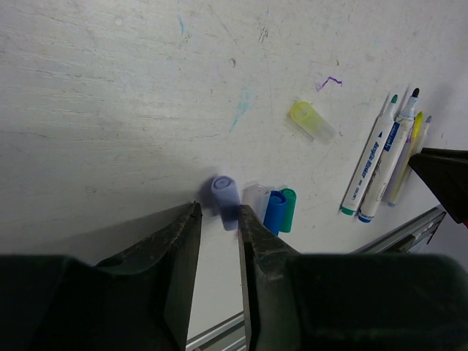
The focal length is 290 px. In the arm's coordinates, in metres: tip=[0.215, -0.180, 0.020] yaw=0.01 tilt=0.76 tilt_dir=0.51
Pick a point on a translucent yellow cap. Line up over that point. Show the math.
Translucent yellow cap: pixel (313, 122)
Where the gripper would land: (214, 207)
Error right in the image ≈ 0.068 m
Error up in the image ≈ 0.032 m
Image right, in the arm's axes = (cos(yaw), sin(yaw)) = (cos(0.01), sin(0.01)) = (1.000, 0.010)
Image up, in the arm's axes = (-sin(yaw), cos(yaw)) = (-0.010, 1.000)
Move = error right × image right + error up × image up = 0.068 × (1.000, 0.010) + 0.032 × (-0.010, 1.000) = (0.068, 0.033) m
Goal = tip + move = (0.215, -0.180) + (0.068, 0.033) = (0.283, -0.147) m
Length of the move = √(0.068² + 0.033²) = 0.076 m
Lined up to begin with (within 0.02 m)? 0.076 ≥ 0.02, so no
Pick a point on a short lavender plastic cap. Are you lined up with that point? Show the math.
Short lavender plastic cap: pixel (224, 196)
Where the gripper would land: (214, 207)
Error right in the image ≈ 0.004 m
Error up in the image ≈ 0.007 m
Image right, in the arm's axes = (cos(yaw), sin(yaw)) = (cos(0.01), sin(0.01)) = (1.000, 0.010)
Image up, in the arm's axes = (-sin(yaw), cos(yaw)) = (-0.010, 1.000)
Move = error right × image right + error up × image up = 0.004 × (1.000, 0.010) + 0.007 × (-0.010, 1.000) = (0.004, 0.007) m
Goal = tip + move = (0.215, -0.180) + (0.004, 0.007) = (0.219, -0.173) m
Length of the move = √(0.004² + 0.007²) = 0.008 m
Lined up (within 0.02 m)? 0.008 < 0.02, so yes
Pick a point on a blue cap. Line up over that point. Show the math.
Blue cap: pixel (273, 212)
Where the gripper would land: (214, 207)
Error right in the image ≈ 0.040 m
Error up in the image ≈ -0.019 m
Image right, in the arm's axes = (cos(yaw), sin(yaw)) = (cos(0.01), sin(0.01)) = (1.000, 0.010)
Image up, in the arm's axes = (-sin(yaw), cos(yaw)) = (-0.010, 1.000)
Move = error right × image right + error up × image up = 0.040 × (1.000, 0.010) + (-0.019) × (-0.010, 1.000) = (0.040, -0.019) m
Goal = tip + move = (0.215, -0.180) + (0.040, -0.019) = (0.255, -0.199) m
Length of the move = √(0.040² + (-0.019)²) = 0.044 m
Lined up to begin with (within 0.02 m)? 0.044 ≥ 0.02, so no
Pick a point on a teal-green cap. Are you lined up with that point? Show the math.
Teal-green cap: pixel (288, 209)
Where the gripper would land: (214, 207)
Error right in the image ≈ 0.057 m
Error up in the image ≈ -0.027 m
Image right, in the arm's axes = (cos(yaw), sin(yaw)) = (cos(0.01), sin(0.01)) = (1.000, 0.010)
Image up, in the arm's axes = (-sin(yaw), cos(yaw)) = (-0.010, 1.000)
Move = error right × image right + error up × image up = 0.057 × (1.000, 0.010) + (-0.027) × (-0.010, 1.000) = (0.057, -0.026) m
Goal = tip + move = (0.215, -0.180) + (0.057, -0.026) = (0.272, -0.206) m
Length of the move = √(0.057² + (-0.026)²) = 0.063 m
Lined up (within 0.02 m)? 0.063 ≥ 0.02, so no
